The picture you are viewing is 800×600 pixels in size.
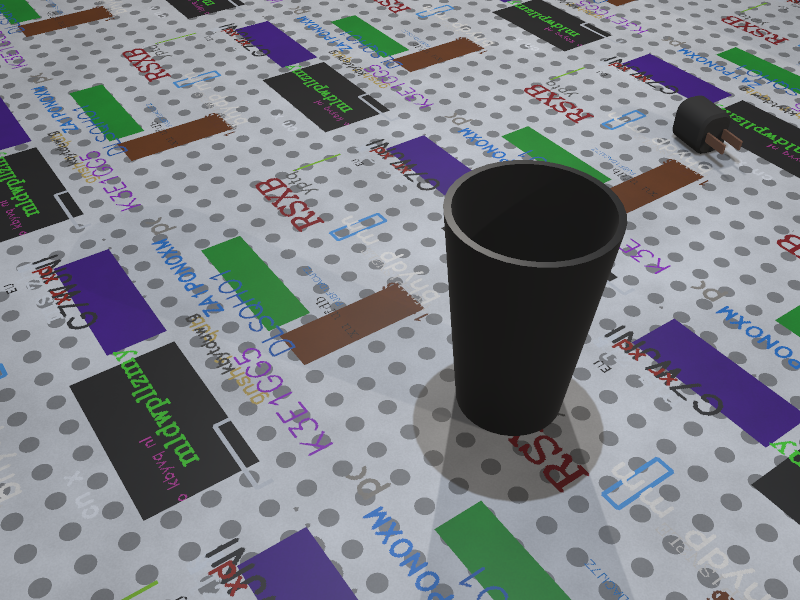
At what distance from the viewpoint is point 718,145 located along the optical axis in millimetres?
526

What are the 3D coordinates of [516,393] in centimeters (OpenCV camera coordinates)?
(4.8, 3.8, 35.0)

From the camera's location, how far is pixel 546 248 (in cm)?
36.5

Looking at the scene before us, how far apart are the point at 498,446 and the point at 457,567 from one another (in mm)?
62

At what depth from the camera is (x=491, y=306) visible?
31.7 cm

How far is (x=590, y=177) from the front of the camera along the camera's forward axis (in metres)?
0.338

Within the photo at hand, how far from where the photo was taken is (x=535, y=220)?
359mm

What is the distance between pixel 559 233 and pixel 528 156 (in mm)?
195

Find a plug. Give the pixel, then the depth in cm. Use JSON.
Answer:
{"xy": [704, 126], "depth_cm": 52.9}

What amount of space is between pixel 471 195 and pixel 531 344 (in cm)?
6.5

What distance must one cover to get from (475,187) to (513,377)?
3.07 inches

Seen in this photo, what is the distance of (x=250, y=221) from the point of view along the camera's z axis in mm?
488

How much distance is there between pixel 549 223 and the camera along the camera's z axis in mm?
358

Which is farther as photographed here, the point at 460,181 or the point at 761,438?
the point at 761,438

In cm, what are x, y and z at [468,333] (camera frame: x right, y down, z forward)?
(2.7, 1.3, 33.8)

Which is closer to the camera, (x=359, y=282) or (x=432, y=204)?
(x=359, y=282)

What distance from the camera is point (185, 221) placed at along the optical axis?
48.7 centimetres

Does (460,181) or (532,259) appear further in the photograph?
(532,259)
